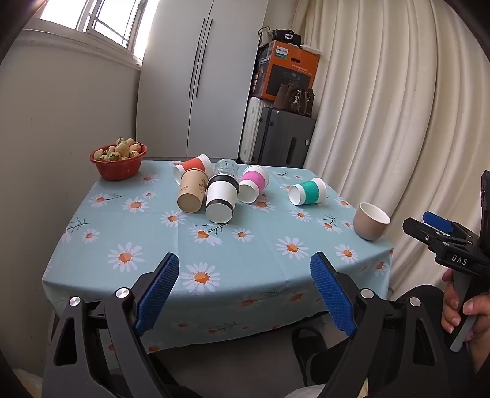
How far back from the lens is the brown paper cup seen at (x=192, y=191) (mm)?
Somewhere near 367 millimetres.
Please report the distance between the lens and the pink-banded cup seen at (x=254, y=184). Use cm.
Maybe 44.3 centimetres.
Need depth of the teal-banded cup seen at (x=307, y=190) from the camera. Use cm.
I'd estimate 47.6 centimetres.
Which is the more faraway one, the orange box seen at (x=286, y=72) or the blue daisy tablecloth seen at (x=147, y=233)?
The orange box, it's more distant.
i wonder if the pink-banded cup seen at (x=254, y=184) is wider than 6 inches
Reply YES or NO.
NO.
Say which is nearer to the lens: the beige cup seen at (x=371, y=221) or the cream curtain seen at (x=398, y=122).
Looks like the beige cup.
